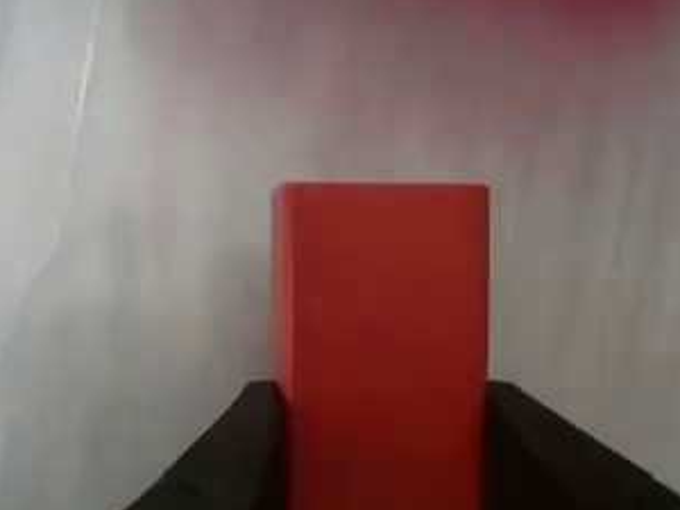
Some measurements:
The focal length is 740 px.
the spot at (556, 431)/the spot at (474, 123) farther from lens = The spot at (474, 123).
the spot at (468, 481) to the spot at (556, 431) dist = 16 millimetres.
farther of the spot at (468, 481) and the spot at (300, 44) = The spot at (300, 44).
